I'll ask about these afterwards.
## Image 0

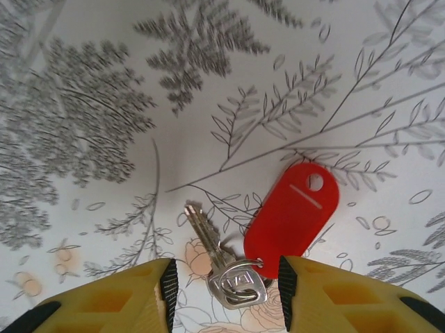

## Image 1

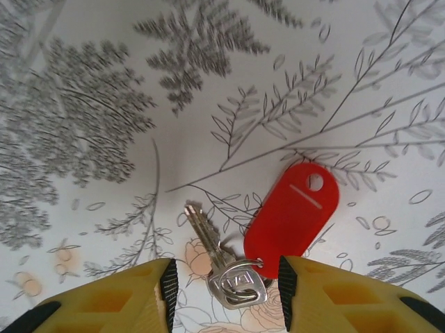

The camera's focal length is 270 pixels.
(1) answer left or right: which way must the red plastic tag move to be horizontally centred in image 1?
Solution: Left.
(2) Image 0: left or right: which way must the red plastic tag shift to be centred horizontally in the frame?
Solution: Left.
